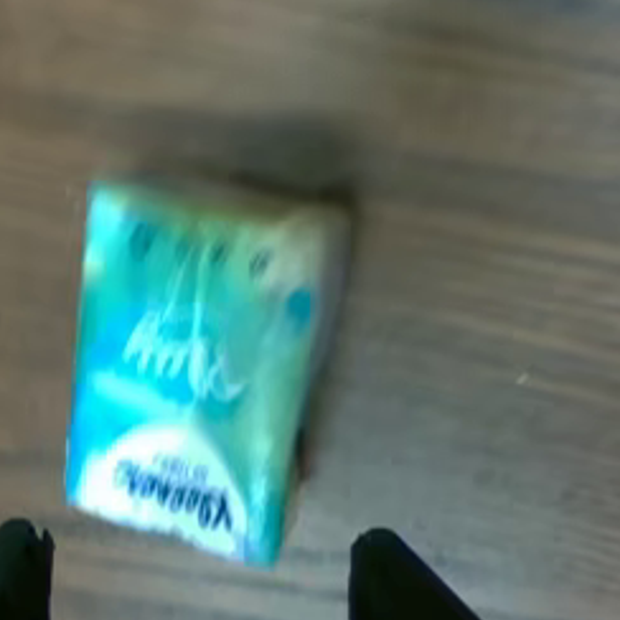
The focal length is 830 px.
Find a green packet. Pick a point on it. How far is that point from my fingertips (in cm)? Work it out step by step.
Where the fingertips would meet: at (219, 570), depth ≈ 9.5 cm
Green packet: at (209, 260), depth ≈ 13.9 cm
Forward = object depth - fingertip depth = 13.9 - 9.5 = 4.4 cm
Right of the fingertips ≈ -0.2 cm
Down from the fingertips ≈ -3.6 cm
Straight-line distance = sqrt(forward^2 + right^2 + down^2) = sqrt(4.4^2 + (-0.2)^2 + (-3.6)^2) = 5.7 cm
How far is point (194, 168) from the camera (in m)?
0.184
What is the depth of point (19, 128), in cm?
19.4
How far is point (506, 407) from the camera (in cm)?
17.8
